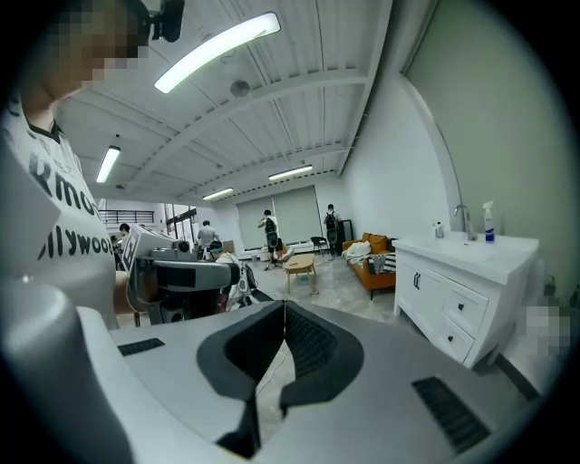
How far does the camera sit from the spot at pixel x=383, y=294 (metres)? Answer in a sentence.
The spot at pixel x=383, y=294 is at a depth of 1.54m.
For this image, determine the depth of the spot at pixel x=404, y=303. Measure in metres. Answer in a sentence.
Looking through the camera, the spot at pixel x=404, y=303 is about 0.93m away.
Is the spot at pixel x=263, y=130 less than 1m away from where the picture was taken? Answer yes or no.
No.
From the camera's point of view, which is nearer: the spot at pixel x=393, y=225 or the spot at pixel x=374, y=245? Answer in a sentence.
In this photo, of the spot at pixel x=393, y=225 and the spot at pixel x=374, y=245, the one closer to the camera is the spot at pixel x=393, y=225.
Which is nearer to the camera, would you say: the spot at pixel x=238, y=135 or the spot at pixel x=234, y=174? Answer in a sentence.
Of the spot at pixel x=238, y=135 and the spot at pixel x=234, y=174, the camera is closer to the spot at pixel x=238, y=135.
